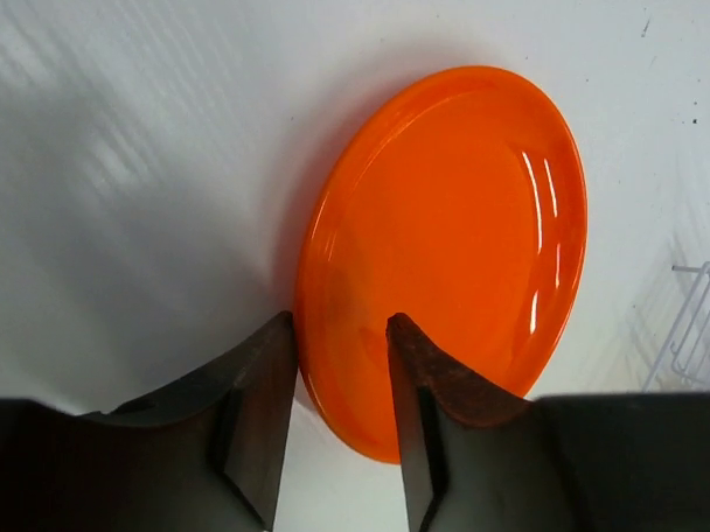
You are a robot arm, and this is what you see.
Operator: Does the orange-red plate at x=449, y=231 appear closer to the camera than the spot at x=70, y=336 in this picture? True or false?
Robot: false
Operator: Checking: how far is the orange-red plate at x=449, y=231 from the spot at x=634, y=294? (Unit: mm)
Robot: I get 187 mm.
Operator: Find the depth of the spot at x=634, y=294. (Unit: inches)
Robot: The camera is 11.3 in from the spot at x=634, y=294.
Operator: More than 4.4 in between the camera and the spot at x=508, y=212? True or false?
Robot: true
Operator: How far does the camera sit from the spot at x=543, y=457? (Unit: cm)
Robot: Estimated at 3.6 cm.
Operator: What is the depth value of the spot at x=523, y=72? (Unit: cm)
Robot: Looks like 18.7 cm.
